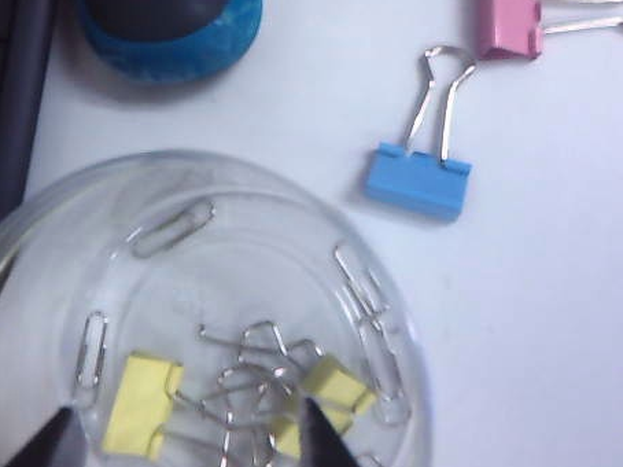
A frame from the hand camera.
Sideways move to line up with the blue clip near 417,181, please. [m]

right by 0.054 m

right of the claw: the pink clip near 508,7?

yes

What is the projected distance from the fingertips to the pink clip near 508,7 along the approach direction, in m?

0.107 m

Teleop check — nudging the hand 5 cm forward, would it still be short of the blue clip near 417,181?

yes

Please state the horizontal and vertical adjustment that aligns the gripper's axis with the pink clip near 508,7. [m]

right by 0.079 m, up by 0.035 m

